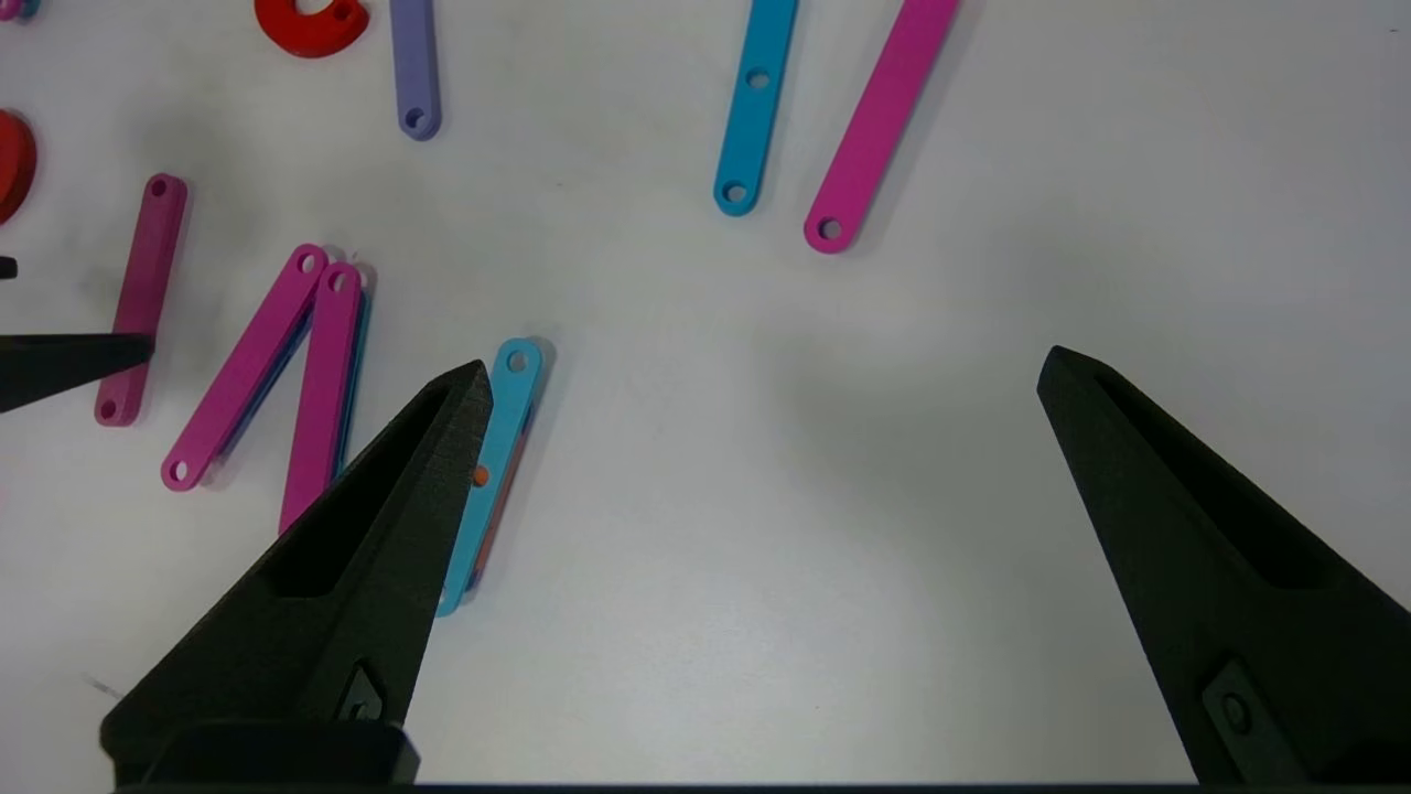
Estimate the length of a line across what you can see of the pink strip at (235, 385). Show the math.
Real size ~ 13.0 cm
Opposite edges: (173, 489), (319, 248)
Size in the image = sqrt((319 - 173)**2 + (489 - 248)**2) = 282 px
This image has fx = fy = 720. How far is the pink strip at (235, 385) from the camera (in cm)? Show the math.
Depth = focal length * real size / size in the image = 720 * 13.0 / 282 = 33.2 cm
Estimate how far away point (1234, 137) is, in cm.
26.6
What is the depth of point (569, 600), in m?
0.292
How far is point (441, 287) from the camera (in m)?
0.324
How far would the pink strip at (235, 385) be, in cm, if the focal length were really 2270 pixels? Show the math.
Depth = focal length * real size / size in the image = 2270 * 13.0 / 282 = 104.6 cm
